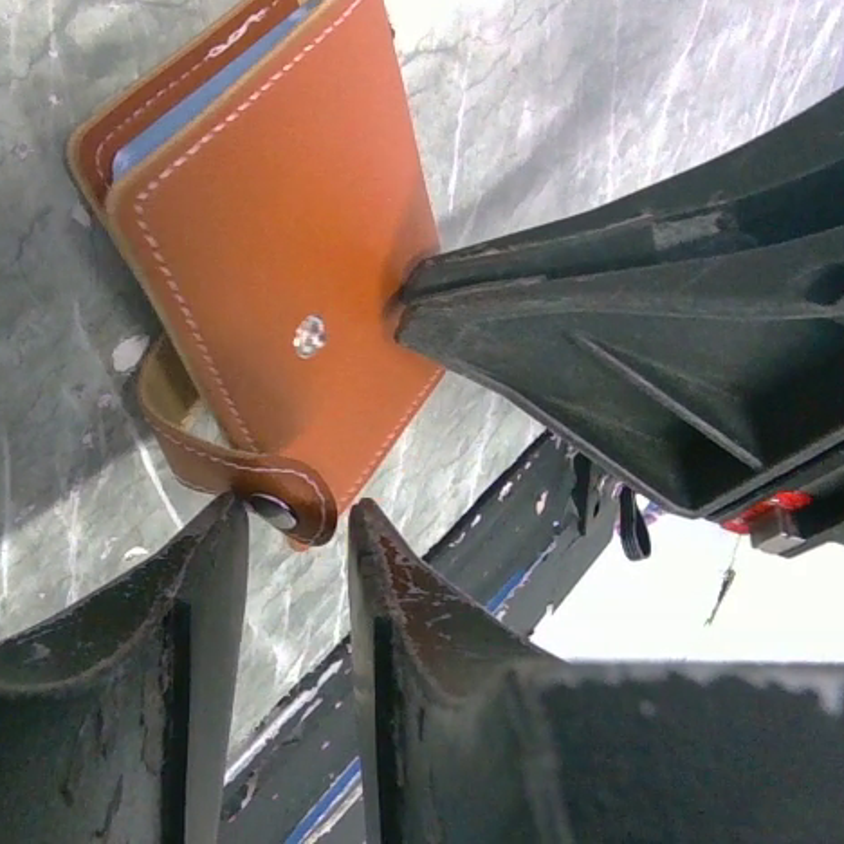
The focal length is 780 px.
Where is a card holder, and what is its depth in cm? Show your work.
Position in the image: (269, 222)
Edges: (212, 27), (336, 526)
Apparent size = √((336 − 212)² + (526 − 27)²) = 514 px
Real size ≈ 8.9 cm
Distance = focal length × real size ÷ apparent size = 780 × 8.9 ÷ 514 = 13.5 cm
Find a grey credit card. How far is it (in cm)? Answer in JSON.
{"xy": [188, 109], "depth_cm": 12.7}
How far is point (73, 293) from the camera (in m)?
0.14
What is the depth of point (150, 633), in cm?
8.3
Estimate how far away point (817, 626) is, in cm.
89.6
